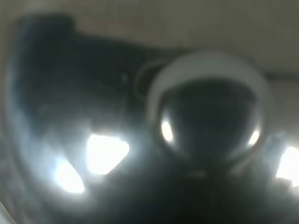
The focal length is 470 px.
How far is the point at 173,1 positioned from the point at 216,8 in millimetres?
16

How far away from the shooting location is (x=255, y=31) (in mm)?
180

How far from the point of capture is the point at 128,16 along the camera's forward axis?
0.172m

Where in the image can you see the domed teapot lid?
(89, 86)

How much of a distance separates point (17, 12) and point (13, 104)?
0.110ft

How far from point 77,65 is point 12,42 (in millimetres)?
26

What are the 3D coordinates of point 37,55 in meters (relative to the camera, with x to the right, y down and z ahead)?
(-0.039, -0.020, 0.168)

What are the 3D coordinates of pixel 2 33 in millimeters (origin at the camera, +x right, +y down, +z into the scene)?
(-53, -28, 175)

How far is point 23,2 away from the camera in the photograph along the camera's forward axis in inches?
6.85

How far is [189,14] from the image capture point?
175 mm

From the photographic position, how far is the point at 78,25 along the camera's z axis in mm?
169

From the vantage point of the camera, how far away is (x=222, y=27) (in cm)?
17.7

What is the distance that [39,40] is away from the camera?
0.555ft

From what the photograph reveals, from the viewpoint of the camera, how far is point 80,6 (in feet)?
0.560

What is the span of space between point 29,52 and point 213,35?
0.066 metres
